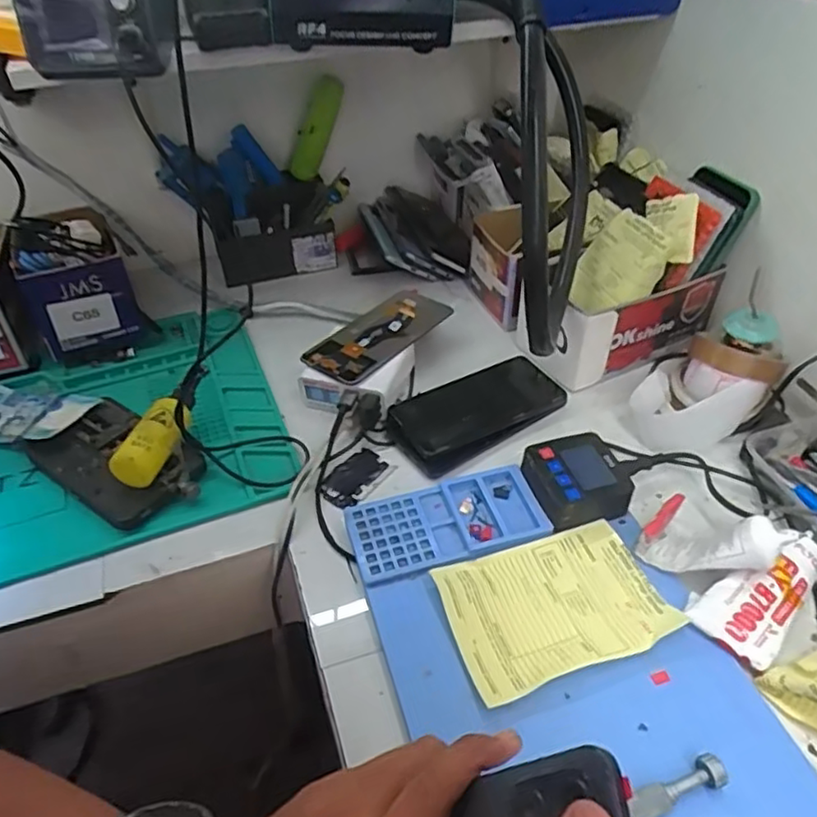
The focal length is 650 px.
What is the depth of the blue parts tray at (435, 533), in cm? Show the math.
Edge pixels: (353, 549), (536, 499)
Actual span ≈ 15.1 cm
Span in the image = √((536 − 353)² + (549 − 499)²) = 190 px
Distance = focal length × actual span ÷ span in the image = 650 × 15.1 ÷ 190 = 51.7 cm
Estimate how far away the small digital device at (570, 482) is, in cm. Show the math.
Edge pixels: (532, 491), (626, 470)
Actual span ≈ 7.9 cm
Span in the image = √((626 − 532)² + (491 − 470)²) = 96 px
Distance = focal length × actual span ÷ span in the image = 650 × 7.9 ÷ 96 = 53.5 cm
